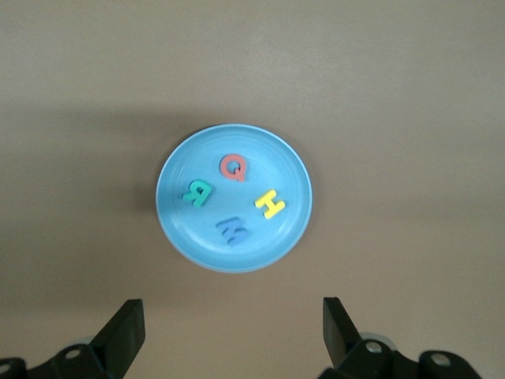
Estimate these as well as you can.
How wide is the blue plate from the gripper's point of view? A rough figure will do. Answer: 20 centimeters
